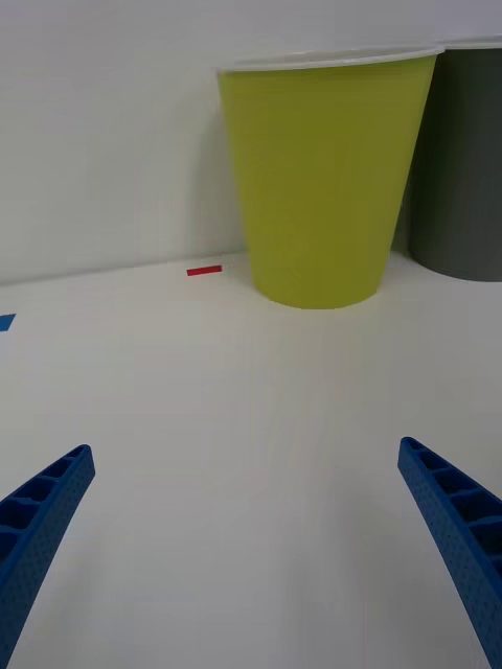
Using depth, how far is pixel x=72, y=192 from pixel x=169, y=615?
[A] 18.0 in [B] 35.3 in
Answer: [A] 18.0 in
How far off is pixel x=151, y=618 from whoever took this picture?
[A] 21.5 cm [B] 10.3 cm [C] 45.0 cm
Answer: [A] 21.5 cm
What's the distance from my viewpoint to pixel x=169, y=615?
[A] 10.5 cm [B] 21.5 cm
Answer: [B] 21.5 cm
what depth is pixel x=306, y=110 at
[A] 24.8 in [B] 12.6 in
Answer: [B] 12.6 in
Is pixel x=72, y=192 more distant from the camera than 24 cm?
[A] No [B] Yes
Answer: [B] Yes
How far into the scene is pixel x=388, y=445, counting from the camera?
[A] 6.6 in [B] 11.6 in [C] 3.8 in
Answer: [B] 11.6 in
